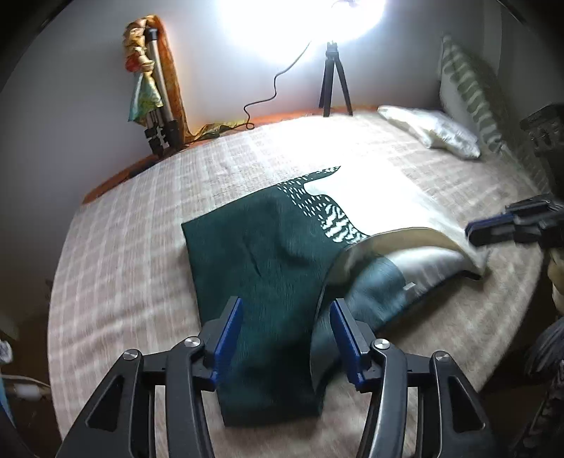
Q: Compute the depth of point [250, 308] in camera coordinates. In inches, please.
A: 6.5
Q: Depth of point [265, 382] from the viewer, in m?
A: 0.131
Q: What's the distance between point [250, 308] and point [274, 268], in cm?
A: 4.0
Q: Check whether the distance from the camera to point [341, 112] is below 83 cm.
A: Yes
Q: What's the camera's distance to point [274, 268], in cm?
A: 18.2
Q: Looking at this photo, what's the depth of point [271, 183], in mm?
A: 284
